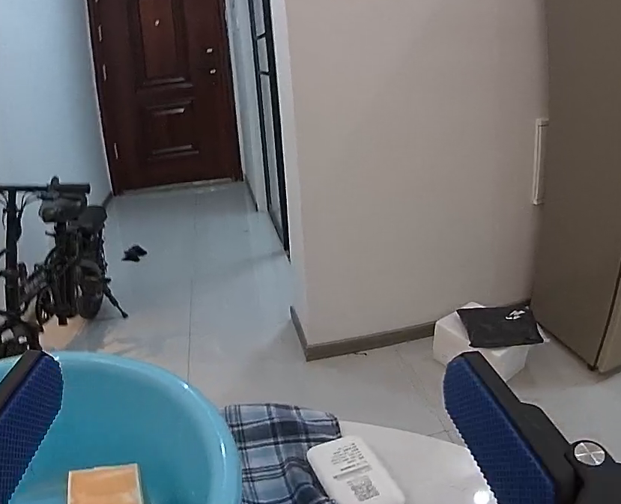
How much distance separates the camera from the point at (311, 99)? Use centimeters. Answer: 133.3 cm.
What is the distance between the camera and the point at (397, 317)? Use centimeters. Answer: I'd estimate 170.3 cm.
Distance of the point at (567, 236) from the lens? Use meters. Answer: Depth: 1.502 m.
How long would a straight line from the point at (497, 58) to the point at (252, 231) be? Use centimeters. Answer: They're about 193.1 cm apart.
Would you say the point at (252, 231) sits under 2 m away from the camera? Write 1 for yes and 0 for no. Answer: 0
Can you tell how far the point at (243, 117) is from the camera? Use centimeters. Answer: 350.6 cm or so.
